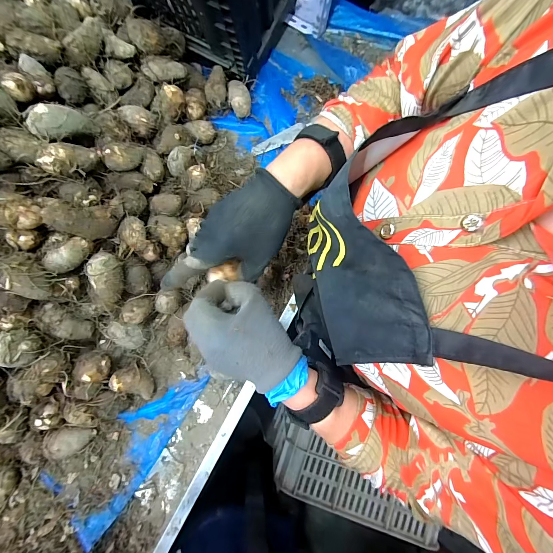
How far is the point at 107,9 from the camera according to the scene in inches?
18.18

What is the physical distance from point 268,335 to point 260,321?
15 mm

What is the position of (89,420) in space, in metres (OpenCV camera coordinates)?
(-0.273, 0.210, 0.425)

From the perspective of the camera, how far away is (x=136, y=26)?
46.4 centimetres

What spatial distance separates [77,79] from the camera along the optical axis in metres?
0.44

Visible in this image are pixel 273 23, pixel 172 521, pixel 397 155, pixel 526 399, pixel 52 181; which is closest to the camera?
pixel 526 399

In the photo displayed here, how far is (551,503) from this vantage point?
0.15 meters

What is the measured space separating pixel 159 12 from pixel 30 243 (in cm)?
44.2

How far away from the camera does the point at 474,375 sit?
0.18 metres

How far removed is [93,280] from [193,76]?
1.317 ft

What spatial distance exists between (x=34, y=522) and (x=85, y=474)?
8.9 cm

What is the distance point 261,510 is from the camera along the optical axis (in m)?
0.50

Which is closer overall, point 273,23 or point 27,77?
point 27,77

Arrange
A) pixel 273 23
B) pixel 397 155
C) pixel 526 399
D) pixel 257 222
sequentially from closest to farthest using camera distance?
pixel 526 399 < pixel 397 155 < pixel 257 222 < pixel 273 23

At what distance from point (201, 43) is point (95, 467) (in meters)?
0.74

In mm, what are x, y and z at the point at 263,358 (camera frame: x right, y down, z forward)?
(-12, 75, 267)

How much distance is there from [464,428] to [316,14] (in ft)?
2.38

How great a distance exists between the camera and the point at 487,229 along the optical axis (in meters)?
0.18

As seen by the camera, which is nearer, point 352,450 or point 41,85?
point 352,450

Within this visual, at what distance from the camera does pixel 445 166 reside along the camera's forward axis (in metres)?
0.21

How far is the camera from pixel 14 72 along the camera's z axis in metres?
0.39

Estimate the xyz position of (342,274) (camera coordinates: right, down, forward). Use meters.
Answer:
(0.060, -0.002, 0.267)
